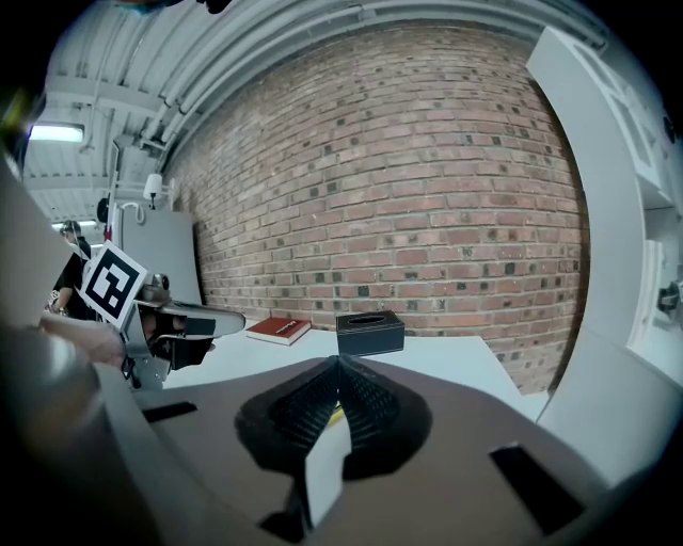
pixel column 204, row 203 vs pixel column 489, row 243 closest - Pixel column 489, row 243
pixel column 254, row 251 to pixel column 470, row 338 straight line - 98.2 centimetres
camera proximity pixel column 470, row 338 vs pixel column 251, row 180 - Pixel column 470, row 338
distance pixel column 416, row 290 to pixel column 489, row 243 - 29.5 centimetres
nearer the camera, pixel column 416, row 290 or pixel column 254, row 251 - Pixel column 416, row 290
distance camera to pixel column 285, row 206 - 65.6 centimetres
